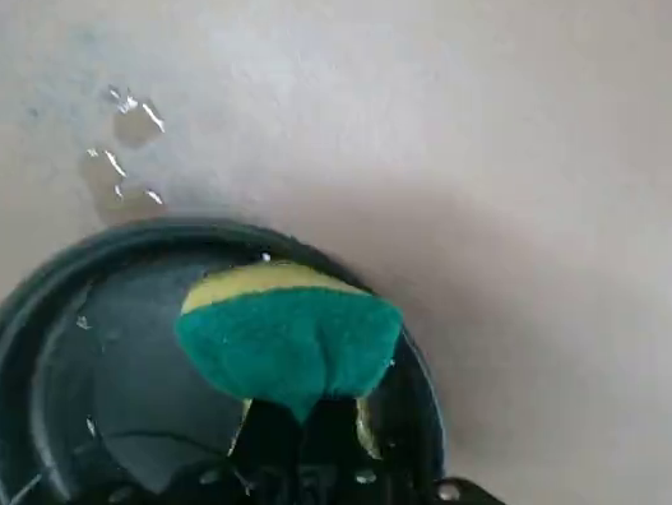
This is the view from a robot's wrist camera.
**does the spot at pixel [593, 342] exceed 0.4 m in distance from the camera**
No

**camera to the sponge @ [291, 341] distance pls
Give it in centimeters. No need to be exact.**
That's 14 cm.

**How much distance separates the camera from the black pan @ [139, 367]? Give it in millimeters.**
Roughly 186 mm.

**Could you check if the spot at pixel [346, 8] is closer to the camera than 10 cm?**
No

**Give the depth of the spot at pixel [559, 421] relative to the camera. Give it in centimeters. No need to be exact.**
18 cm.

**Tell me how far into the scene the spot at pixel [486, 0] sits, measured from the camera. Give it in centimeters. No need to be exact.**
Approximately 16 cm.

